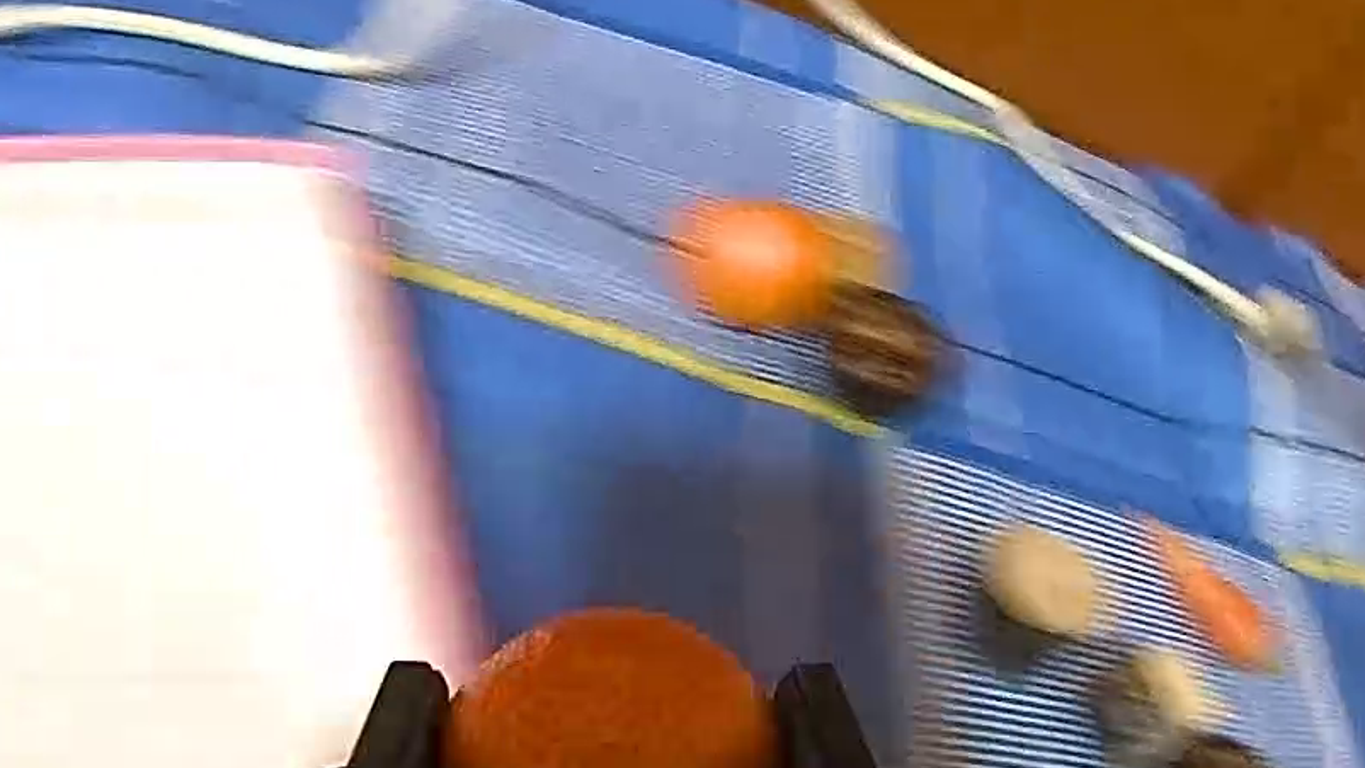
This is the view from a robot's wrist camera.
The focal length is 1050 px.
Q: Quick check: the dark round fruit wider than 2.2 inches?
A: no
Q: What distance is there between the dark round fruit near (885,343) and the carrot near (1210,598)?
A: about 5 inches
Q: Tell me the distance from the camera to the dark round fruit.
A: about 11 inches
